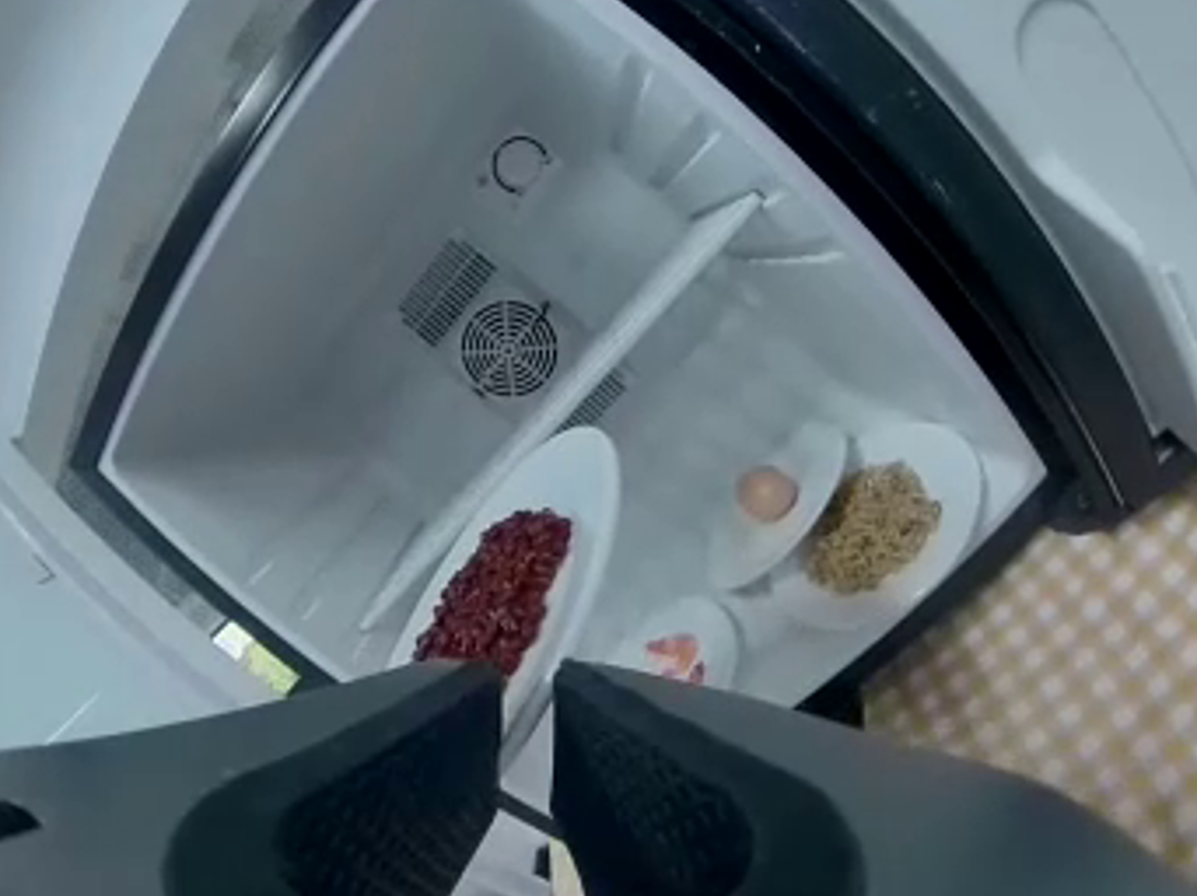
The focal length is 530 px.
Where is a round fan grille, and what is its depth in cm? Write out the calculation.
Location: (509, 351)
Endpoints: (507, 302), (507, 397)
Size in the image = 397 - 302 = 95 px
Actual size ≈ 7.9 cm
Depth = focal length * actual size / size in the image = 530 * 7.9 / 95 = 44.1 cm
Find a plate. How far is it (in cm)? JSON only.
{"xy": [946, 463], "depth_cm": 27.0}
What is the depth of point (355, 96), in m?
0.239
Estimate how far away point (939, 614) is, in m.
0.258
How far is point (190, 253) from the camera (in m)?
0.239
